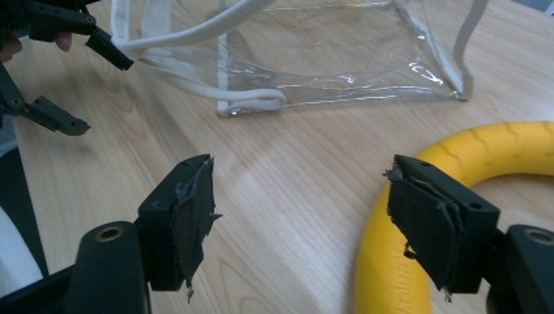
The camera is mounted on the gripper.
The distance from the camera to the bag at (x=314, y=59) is 31.9 centimetres.
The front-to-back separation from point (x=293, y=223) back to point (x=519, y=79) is 8.3 centimetres.
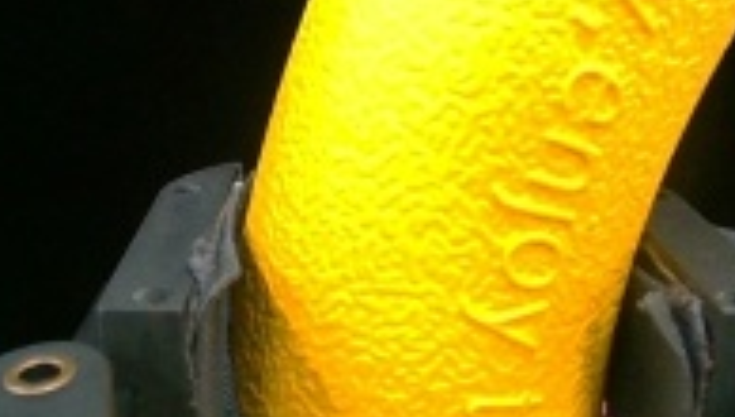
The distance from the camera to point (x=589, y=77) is 7.0 centimetres.
